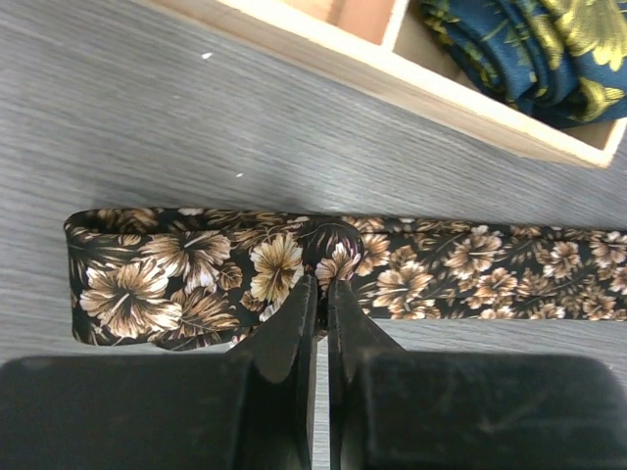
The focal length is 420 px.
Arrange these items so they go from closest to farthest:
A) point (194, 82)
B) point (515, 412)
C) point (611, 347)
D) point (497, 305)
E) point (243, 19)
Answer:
point (515, 412) < point (243, 19) < point (194, 82) < point (497, 305) < point (611, 347)

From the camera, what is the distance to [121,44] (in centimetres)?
14.6

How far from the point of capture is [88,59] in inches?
5.68

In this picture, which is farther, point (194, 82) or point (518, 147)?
point (518, 147)

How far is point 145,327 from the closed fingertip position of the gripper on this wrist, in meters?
0.059

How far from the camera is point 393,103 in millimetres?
178

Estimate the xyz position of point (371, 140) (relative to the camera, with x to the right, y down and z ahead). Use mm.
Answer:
(26, -42, 186)

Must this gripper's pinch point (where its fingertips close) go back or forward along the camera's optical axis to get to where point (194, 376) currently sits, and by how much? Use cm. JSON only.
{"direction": "back", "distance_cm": 11.4}

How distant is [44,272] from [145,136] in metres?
0.063

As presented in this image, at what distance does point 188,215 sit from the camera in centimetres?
16.1

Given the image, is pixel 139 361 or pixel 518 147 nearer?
pixel 139 361

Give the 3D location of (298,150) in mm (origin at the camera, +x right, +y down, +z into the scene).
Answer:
(-6, -35, 176)

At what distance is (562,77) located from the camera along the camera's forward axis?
0.134 m

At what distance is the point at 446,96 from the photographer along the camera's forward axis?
13.4 cm

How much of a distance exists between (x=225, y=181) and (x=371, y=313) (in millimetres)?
91

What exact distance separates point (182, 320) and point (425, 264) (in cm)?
11.3

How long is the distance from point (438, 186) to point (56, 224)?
0.162 metres

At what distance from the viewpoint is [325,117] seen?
17.6 centimetres

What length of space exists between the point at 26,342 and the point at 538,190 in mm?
248

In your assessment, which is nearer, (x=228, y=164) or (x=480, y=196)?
(x=228, y=164)

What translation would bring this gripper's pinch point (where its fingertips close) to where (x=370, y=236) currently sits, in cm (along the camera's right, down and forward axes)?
(2.4, -1.8, 4.1)

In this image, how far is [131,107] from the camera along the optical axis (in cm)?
15.3

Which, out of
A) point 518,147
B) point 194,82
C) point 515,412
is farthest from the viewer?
point 518,147

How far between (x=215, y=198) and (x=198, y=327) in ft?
0.176

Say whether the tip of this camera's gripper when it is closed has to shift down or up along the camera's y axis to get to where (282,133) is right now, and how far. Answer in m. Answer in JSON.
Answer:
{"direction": "up", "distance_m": 0.060}

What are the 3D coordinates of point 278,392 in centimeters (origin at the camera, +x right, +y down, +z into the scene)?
(-0.5, 2.3, 6.1)

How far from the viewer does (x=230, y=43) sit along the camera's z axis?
156mm
